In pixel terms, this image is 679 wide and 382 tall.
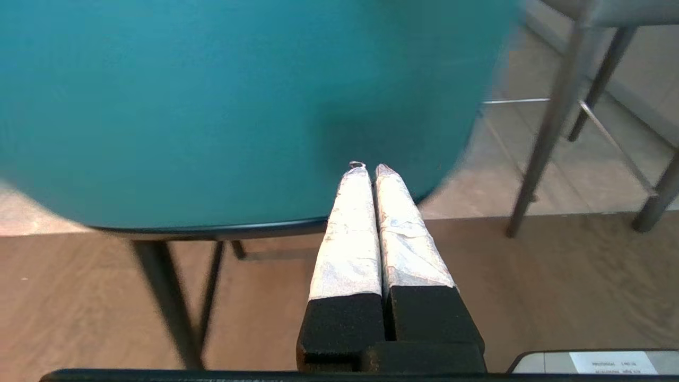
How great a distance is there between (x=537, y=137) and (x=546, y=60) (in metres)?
1.243

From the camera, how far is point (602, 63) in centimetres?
102.9

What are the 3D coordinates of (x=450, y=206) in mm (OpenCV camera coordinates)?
(324, 32, 1025)

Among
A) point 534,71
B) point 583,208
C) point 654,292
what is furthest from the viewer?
point 534,71

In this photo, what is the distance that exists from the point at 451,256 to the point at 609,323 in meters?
0.359

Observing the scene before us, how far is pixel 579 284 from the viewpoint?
0.821m

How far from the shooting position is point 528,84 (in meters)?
1.532

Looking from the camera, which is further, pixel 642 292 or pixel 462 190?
pixel 462 190

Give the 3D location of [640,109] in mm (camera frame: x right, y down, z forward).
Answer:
(1091, -318, 1250)

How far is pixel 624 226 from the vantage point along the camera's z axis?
0.933 meters

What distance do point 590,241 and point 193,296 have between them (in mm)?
1038

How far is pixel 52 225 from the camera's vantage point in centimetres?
104.0

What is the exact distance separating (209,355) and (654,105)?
5.121 ft

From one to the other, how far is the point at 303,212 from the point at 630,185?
1193 millimetres

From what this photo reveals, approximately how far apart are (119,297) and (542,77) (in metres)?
1.834

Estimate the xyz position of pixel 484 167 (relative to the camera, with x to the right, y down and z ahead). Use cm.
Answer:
(47.1, -9.3, 113.9)

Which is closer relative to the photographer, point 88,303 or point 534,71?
point 88,303

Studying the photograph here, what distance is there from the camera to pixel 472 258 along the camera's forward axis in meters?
0.892

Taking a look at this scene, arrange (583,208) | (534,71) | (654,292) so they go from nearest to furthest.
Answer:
1. (654,292)
2. (583,208)
3. (534,71)

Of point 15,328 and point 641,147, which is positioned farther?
point 641,147

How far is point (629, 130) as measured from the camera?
124.0 centimetres

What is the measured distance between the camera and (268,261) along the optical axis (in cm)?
91.8

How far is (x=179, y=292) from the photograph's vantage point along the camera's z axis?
1.412ft
